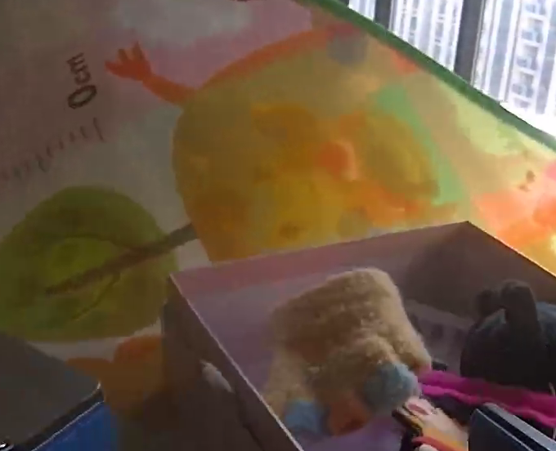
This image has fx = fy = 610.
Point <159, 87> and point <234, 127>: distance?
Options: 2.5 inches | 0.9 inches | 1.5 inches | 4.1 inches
2.5 inches
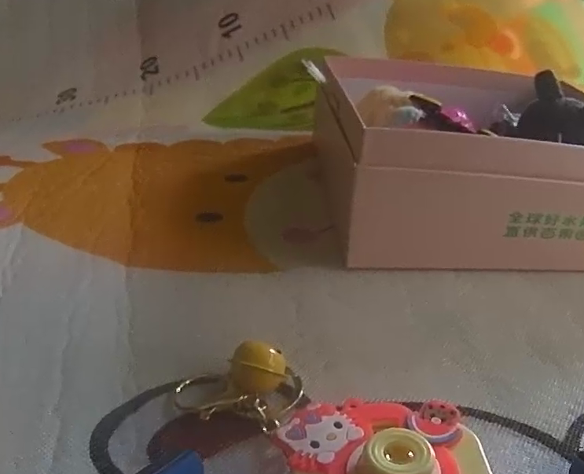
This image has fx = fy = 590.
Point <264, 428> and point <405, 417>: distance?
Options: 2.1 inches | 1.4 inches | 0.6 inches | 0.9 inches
2.1 inches
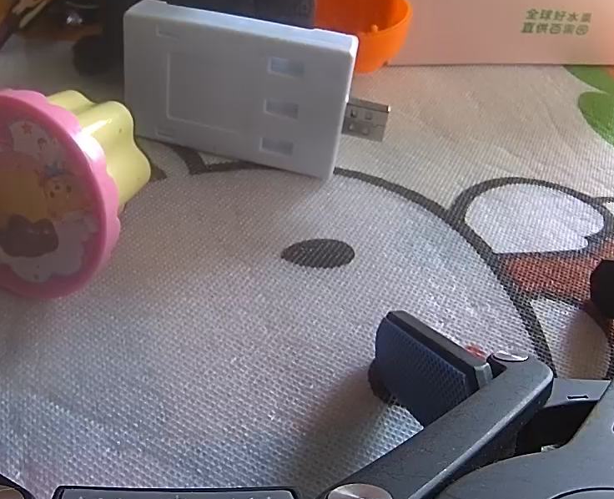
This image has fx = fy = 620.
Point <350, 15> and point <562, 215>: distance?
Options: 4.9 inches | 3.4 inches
4.9 inches
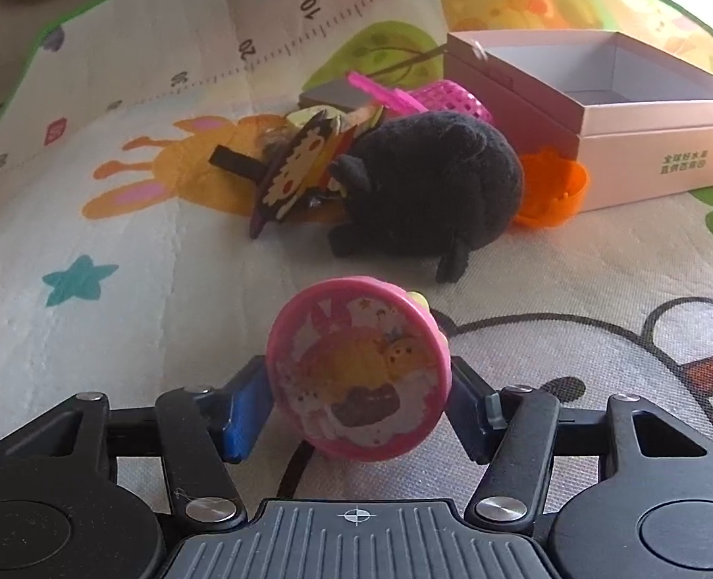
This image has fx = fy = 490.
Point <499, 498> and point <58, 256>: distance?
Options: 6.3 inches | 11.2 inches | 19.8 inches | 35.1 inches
11.2 inches
